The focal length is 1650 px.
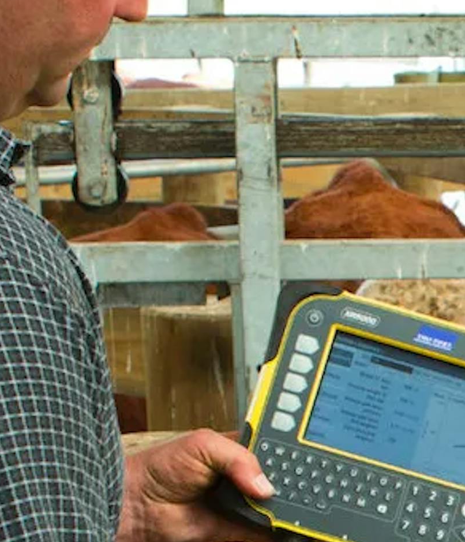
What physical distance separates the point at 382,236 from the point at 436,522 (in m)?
2.75

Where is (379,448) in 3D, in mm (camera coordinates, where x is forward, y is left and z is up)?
(1713, -153, -185)

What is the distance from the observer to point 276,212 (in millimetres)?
2856

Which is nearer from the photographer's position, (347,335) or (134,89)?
(347,335)

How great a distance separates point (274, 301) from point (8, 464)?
1861 mm

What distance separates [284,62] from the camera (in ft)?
61.8

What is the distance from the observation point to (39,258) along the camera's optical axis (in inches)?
43.7

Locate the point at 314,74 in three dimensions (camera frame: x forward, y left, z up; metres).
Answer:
(19.53, -0.96, 2.28)

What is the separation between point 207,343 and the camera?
4.02 meters

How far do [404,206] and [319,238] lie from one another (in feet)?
1.79

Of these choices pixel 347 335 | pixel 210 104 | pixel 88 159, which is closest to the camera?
pixel 347 335

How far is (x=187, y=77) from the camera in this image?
16.3 metres

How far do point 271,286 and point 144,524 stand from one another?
111 centimetres

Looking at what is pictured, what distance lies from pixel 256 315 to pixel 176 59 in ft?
1.49

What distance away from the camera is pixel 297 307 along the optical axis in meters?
1.81

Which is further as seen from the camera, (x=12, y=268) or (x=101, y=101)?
(x=101, y=101)

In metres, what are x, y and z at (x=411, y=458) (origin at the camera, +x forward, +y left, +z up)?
(1.70, -0.19, -0.19)

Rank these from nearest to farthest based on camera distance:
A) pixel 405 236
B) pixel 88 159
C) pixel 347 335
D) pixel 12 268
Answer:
pixel 12 268
pixel 347 335
pixel 88 159
pixel 405 236

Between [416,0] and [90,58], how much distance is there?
3033 cm

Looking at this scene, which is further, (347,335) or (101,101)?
(101,101)

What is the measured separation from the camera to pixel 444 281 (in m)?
3.54

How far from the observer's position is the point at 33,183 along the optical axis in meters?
2.87

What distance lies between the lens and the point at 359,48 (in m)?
2.77
